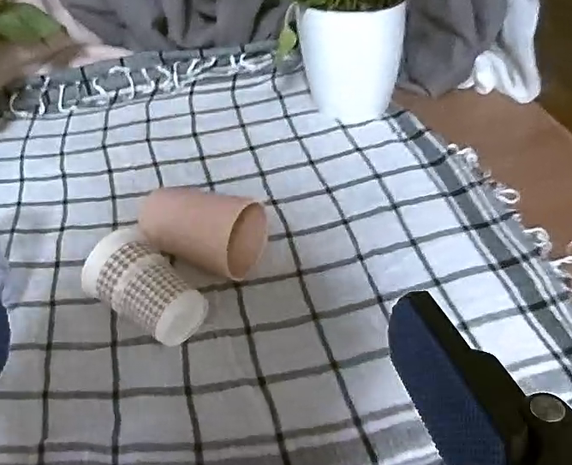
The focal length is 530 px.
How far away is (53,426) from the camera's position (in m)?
0.369

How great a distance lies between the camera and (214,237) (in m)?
0.443

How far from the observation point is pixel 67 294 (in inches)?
18.63

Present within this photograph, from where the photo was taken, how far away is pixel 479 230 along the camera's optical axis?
0.510m

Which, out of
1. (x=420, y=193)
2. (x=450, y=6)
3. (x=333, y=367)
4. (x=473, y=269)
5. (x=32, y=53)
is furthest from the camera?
(x=32, y=53)

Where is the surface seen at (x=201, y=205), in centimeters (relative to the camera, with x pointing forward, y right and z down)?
(46.2, -7.4, -2.4)

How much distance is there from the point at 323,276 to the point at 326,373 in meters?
0.104

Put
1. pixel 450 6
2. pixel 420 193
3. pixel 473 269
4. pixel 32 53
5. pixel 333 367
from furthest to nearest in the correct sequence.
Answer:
pixel 32 53 > pixel 450 6 > pixel 420 193 > pixel 473 269 > pixel 333 367

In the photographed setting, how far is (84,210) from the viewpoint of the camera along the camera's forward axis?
563 millimetres

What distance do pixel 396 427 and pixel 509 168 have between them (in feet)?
1.170

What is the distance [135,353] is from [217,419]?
9.6 centimetres

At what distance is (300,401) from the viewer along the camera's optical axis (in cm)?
39.2

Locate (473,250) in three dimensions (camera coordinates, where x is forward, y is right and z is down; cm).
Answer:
(49.2, 18.2, 2.2)

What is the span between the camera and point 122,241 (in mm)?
430

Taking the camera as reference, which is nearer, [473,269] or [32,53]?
[473,269]

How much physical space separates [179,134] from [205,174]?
0.317 feet

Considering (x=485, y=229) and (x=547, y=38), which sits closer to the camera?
(x=485, y=229)

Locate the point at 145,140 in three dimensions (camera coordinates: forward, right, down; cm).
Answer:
(66.3, -18.2, -12.0)

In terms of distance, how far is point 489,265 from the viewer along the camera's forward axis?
478 mm

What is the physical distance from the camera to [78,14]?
72.0cm

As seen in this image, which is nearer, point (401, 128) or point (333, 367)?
point (333, 367)
